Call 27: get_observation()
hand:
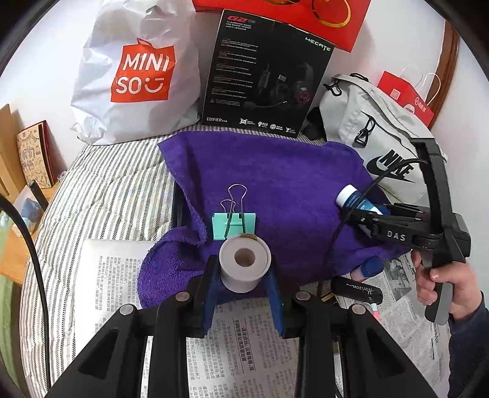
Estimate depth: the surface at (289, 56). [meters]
~0.234 metres
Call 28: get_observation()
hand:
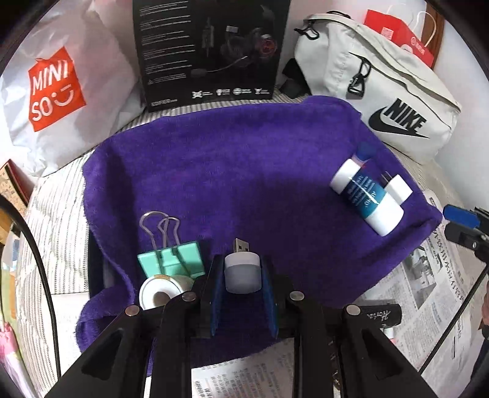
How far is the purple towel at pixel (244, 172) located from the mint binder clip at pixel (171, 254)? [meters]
~0.103 metres
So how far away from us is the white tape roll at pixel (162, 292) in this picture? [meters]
~0.088 metres
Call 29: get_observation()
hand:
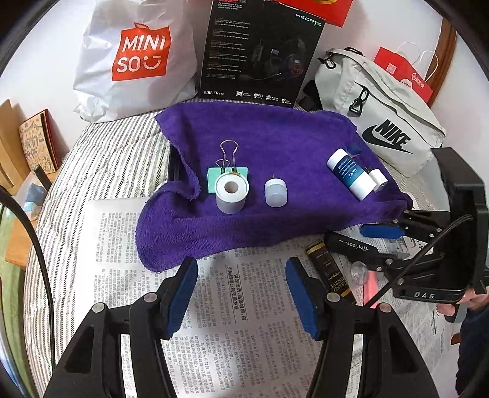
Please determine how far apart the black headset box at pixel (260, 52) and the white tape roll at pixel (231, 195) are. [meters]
~0.297 metres
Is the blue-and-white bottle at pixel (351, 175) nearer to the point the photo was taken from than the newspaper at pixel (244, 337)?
no
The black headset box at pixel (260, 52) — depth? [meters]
~0.250 metres
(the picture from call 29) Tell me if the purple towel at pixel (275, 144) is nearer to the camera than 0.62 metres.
yes
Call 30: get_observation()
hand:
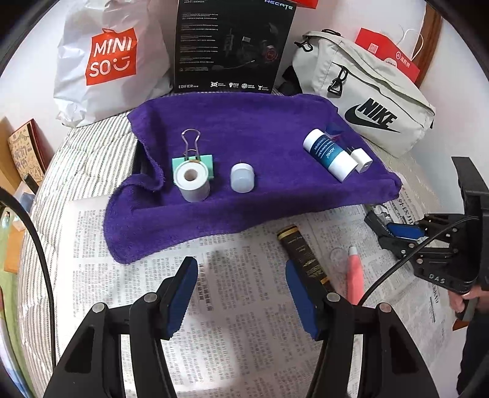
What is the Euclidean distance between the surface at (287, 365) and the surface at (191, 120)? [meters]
~0.308 metres
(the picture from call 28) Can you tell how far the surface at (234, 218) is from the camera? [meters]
~0.150 metres
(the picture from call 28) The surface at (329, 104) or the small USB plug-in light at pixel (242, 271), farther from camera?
the surface at (329, 104)
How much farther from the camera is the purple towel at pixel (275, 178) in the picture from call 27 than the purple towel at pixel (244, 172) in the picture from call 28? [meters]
0.086 metres
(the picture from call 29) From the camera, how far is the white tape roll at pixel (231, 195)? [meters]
~0.158 metres
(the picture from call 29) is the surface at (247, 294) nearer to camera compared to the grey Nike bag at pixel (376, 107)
yes
